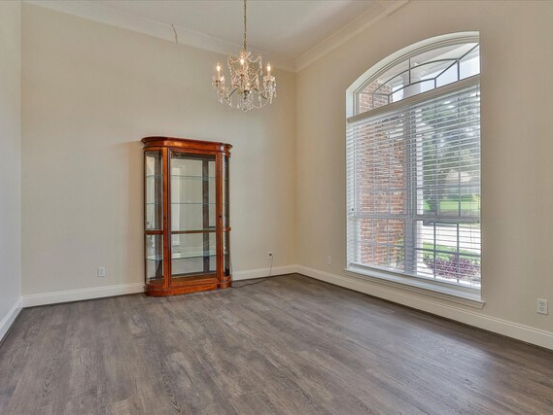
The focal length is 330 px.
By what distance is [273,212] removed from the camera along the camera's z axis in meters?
5.43

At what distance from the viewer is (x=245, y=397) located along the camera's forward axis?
1.96 meters

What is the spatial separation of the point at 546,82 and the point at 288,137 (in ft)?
11.9

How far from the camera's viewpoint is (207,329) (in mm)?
3057

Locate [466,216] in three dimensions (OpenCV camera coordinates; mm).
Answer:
(1864, 85, 3150)

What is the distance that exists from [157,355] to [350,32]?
4400mm

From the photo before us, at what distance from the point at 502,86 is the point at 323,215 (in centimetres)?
280

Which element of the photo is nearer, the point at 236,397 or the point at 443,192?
the point at 236,397

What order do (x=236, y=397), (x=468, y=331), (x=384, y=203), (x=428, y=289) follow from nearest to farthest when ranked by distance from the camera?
(x=236, y=397)
(x=468, y=331)
(x=428, y=289)
(x=384, y=203)

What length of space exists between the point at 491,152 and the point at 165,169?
3.62 m

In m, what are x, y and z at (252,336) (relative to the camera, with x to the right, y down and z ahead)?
(-0.21, 1.13, 2.88)

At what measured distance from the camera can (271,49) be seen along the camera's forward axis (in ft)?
16.7

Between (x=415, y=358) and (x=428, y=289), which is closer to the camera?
(x=415, y=358)

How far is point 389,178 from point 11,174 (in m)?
4.07

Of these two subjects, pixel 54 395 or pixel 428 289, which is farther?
pixel 428 289

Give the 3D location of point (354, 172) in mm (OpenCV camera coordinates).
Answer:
(1090, -489, 4548)

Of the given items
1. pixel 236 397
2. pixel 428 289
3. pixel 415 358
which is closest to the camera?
pixel 236 397

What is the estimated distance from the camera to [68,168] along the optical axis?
13.0 feet

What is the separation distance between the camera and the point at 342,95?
4.62 metres

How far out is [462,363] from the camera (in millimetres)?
2306

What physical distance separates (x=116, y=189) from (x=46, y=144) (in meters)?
0.87

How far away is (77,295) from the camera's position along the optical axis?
4007 millimetres

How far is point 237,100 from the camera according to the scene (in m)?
5.09
